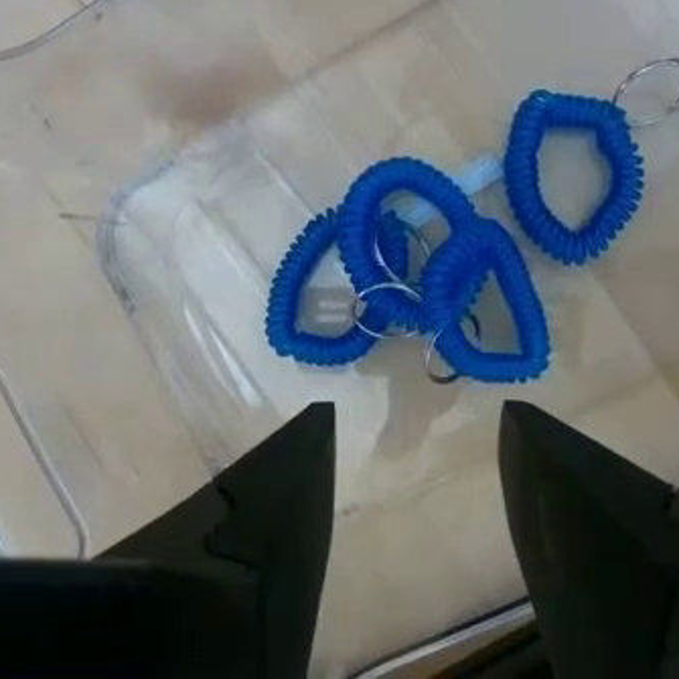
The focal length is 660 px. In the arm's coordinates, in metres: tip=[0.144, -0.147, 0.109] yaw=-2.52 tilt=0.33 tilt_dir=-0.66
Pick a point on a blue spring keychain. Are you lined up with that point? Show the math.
Blue spring keychain: at (418, 311)
Going straight down, the gripper lands at: (404, 366)
Gap right in the image ≈ 0.005 m
Gap up in the image ≈ 0.020 m
Image right, in the arm's axes = (cos(yaw), sin(yaw)) = (cos(-2.52), sin(-2.52)) = (-0.813, -0.582)
Image up, in the arm's axes = (-sin(yaw), cos(yaw)) = (0.582, -0.813)
Move = gap right × image right + gap up × image up = 0.005 × (-0.813, -0.582) + 0.020 × (0.582, -0.813) = (0.008, -0.019) m
Goal = tip + move = (0.144, -0.147) + (0.008, -0.019) = (0.152, -0.166) m
Length of the move = √(0.008² + (-0.019)²) = 0.021 m
Lined up (within 0.02 m)? 0.021 ≥ 0.02, so no
